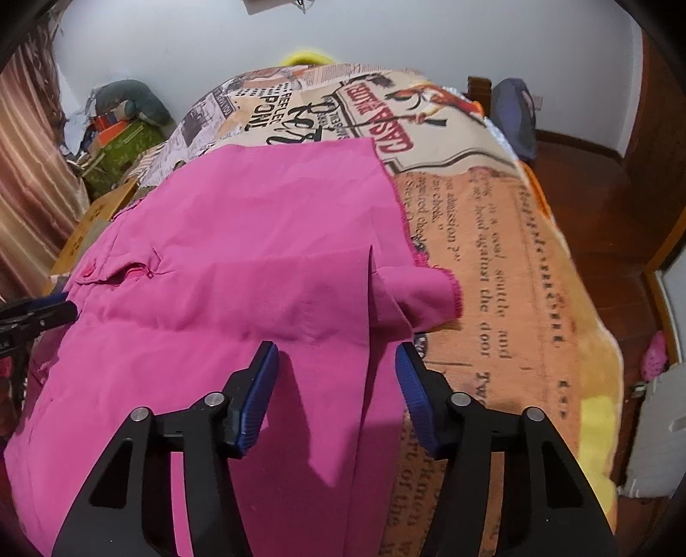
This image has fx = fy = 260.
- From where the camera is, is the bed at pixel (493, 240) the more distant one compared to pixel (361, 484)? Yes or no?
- Yes
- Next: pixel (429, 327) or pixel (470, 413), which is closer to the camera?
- Pixel (470, 413)
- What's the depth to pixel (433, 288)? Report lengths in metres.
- 0.114m
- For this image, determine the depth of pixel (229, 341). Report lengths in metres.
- 0.130m
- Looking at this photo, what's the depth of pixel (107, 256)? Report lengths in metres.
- 0.181m
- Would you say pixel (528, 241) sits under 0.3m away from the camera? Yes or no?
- Yes
